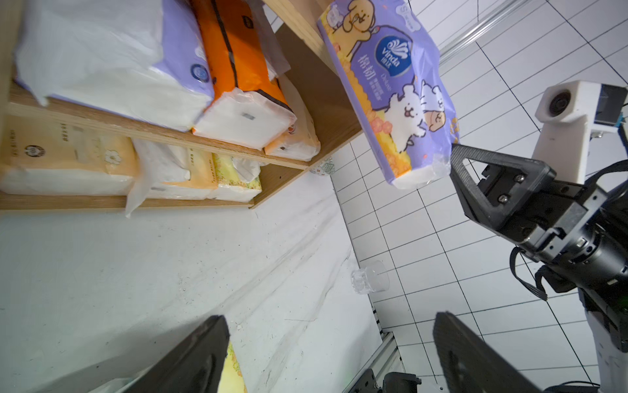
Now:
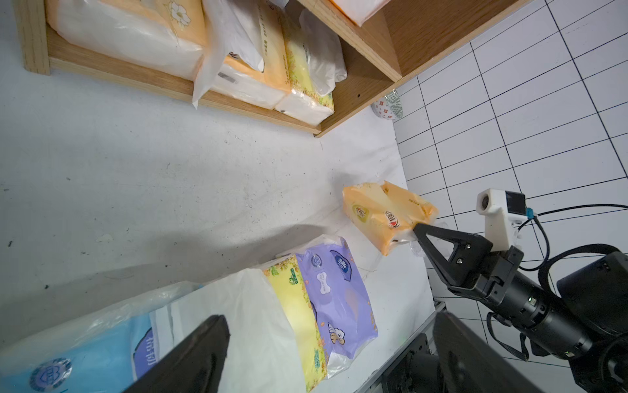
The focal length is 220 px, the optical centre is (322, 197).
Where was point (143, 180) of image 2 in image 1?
[76, 292]
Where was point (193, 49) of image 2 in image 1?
[124, 179]
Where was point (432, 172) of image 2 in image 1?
[368, 215]
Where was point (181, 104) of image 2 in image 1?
[115, 214]
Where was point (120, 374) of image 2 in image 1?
out of view
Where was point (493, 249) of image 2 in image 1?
moved
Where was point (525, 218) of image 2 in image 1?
moved
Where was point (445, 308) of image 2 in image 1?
[393, 339]
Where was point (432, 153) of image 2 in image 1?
[366, 198]
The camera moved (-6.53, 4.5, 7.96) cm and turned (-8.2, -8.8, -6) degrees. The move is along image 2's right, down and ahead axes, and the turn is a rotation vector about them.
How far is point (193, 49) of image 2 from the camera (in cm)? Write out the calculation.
Same point in image 1: (124, 179)
Lens distortion: small, but non-square pixels can throw off triangulation
Depth by eye: about 19.5 cm
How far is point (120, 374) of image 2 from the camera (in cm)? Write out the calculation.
Same point in image 1: out of view, so can't triangulate
Depth by eye: about 13.4 cm
